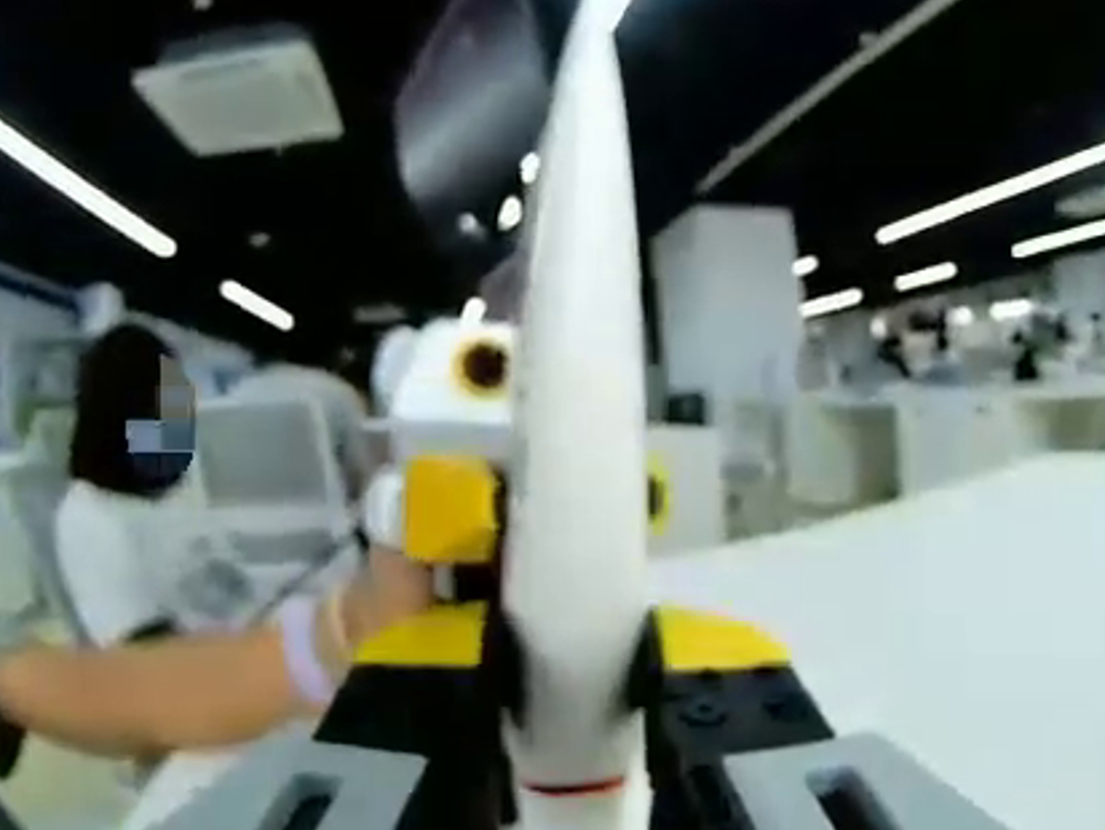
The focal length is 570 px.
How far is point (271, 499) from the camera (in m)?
1.314
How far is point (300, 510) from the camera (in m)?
1.307
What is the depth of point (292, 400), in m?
1.305
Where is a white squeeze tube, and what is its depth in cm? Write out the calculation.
Position in the image: (579, 469)
Endpoints: (515, 416), (643, 416)
Apparent span = 643 - 515 = 128 px
Physical span ≈ 2.3 cm
Distance = focal length × physical span / apparent span = 570 × 2.3 / 128 = 10.2 cm
